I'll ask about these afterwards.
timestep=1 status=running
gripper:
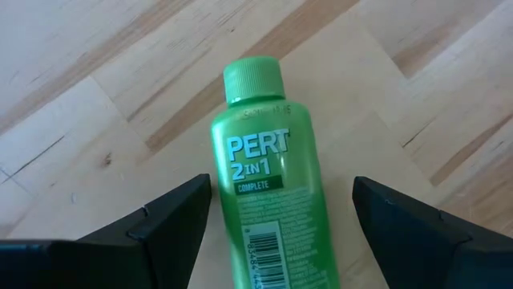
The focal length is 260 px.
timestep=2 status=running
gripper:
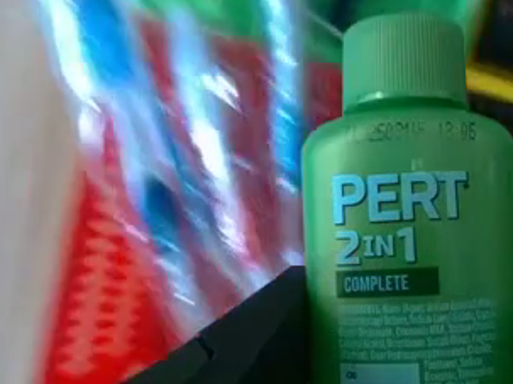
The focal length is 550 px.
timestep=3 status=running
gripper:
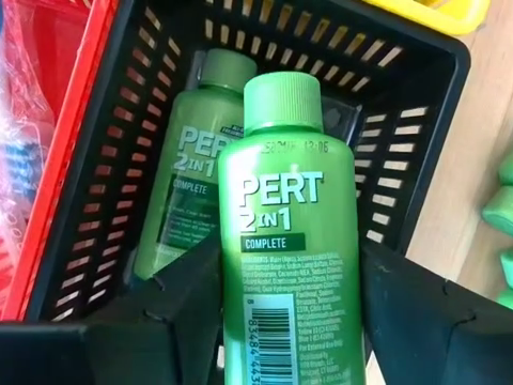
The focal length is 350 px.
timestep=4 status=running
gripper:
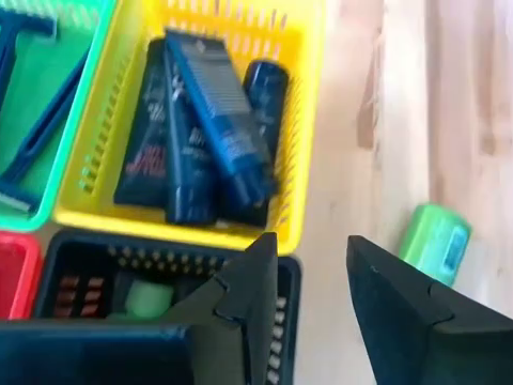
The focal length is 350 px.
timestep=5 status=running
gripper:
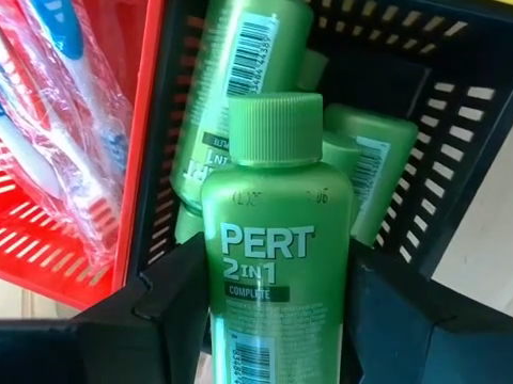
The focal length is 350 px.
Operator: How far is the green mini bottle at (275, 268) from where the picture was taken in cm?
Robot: Around 8.3 cm.
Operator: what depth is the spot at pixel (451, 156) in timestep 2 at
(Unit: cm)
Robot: It's about 8.3 cm away.
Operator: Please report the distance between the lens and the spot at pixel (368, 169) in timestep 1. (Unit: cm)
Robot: Close to 11.0 cm.
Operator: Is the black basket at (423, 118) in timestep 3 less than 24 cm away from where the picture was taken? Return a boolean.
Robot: true
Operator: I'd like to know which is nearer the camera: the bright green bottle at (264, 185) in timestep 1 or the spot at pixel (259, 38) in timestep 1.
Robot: The bright green bottle at (264, 185) in timestep 1.
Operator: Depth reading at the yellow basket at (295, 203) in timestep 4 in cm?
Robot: Close to 18.4 cm.
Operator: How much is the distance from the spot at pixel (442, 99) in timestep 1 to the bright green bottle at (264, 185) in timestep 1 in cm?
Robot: It comes to 9.2 cm.
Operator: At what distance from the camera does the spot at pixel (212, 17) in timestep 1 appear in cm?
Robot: I'd estimate 10.7 cm.
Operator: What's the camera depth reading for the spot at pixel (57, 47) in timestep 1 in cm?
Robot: Maybe 10.2 cm.
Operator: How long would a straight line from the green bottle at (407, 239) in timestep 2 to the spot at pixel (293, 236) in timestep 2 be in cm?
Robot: It comes to 12.4 cm.
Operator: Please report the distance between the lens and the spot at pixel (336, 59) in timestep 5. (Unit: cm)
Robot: Roughly 16.3 cm from the viewpoint.
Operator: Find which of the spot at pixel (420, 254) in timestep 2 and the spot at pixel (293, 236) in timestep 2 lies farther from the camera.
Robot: The spot at pixel (293, 236) in timestep 2, I'd say.
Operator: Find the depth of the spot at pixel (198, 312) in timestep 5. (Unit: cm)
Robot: About 8.6 cm from the camera.
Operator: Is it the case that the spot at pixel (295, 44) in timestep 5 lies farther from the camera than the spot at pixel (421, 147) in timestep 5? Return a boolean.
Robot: false
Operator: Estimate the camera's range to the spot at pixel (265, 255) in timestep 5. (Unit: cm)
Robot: Approximately 8.2 cm.
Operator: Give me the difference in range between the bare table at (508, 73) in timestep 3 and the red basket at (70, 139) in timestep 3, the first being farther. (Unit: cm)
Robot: About 6.9 cm.
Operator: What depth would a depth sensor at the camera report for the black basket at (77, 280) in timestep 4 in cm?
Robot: I'd estimate 17.7 cm.
